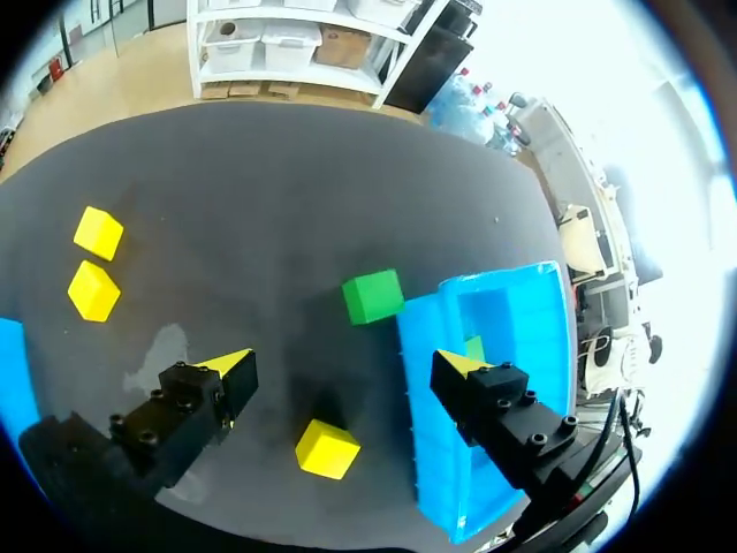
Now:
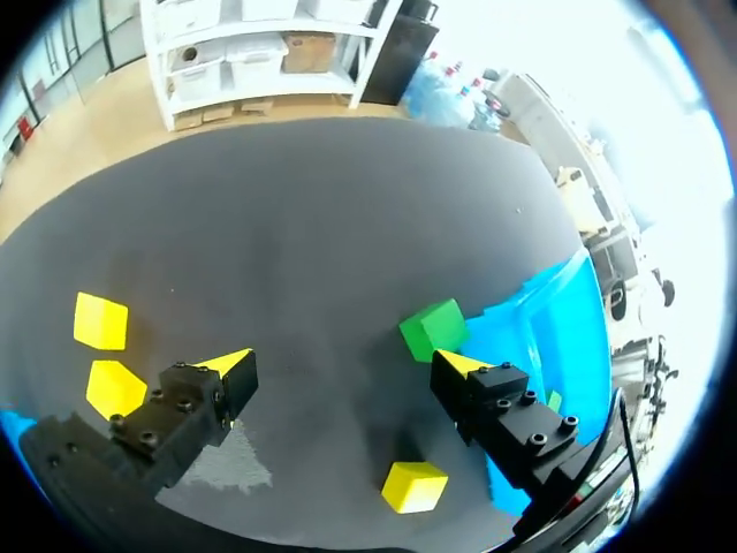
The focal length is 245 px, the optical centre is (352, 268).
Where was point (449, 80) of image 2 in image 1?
[475, 98]
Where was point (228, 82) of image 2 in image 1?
[260, 62]
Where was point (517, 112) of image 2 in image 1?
[539, 143]
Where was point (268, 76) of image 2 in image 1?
[299, 63]
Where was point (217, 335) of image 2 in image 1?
[187, 262]
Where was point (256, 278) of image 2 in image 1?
[230, 222]
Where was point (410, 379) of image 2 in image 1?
[344, 340]
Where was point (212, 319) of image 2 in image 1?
[187, 248]
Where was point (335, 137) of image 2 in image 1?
[328, 123]
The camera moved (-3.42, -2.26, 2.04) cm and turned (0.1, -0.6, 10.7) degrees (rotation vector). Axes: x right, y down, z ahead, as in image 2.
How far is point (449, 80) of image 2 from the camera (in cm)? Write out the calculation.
Same point in image 1: (475, 98)
Lens distortion: too large to triangulate
Estimated depth ≈ 101.5 cm
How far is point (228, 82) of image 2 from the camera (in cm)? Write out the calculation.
Same point in image 1: (260, 62)
Lens distortion: too large to triangulate
Estimated depth ≈ 86.9 cm
